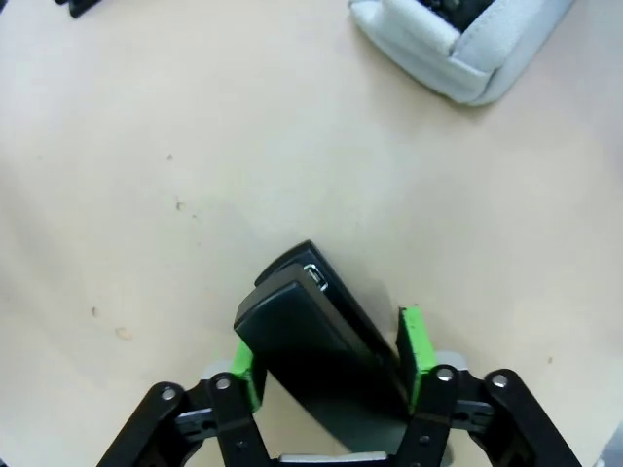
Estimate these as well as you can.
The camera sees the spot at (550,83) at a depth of 5.8 inches.
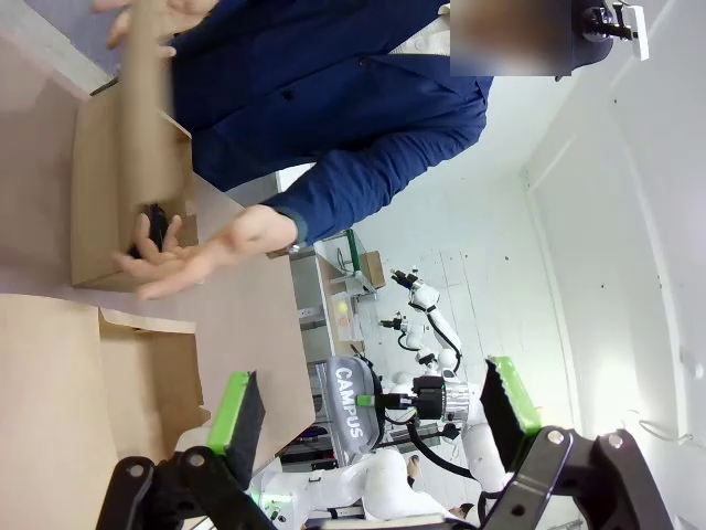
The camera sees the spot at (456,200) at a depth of 145.1 inches.
